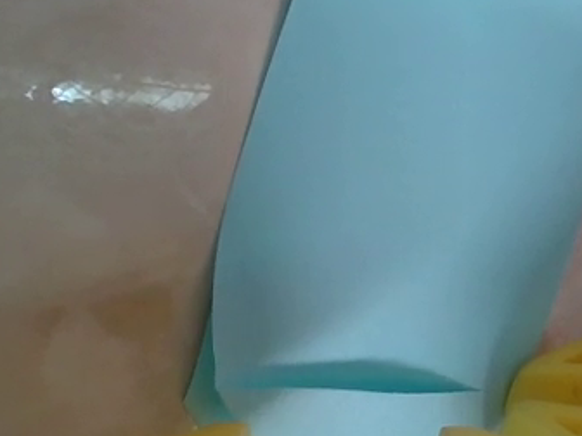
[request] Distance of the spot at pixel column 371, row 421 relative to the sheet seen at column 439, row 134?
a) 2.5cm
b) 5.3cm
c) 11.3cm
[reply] b) 5.3cm
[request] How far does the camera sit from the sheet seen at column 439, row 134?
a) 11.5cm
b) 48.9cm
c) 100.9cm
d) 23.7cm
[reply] a) 11.5cm
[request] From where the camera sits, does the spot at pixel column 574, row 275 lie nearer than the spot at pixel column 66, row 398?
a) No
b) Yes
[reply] a) No
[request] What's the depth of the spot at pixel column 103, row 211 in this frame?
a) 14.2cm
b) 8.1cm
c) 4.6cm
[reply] b) 8.1cm
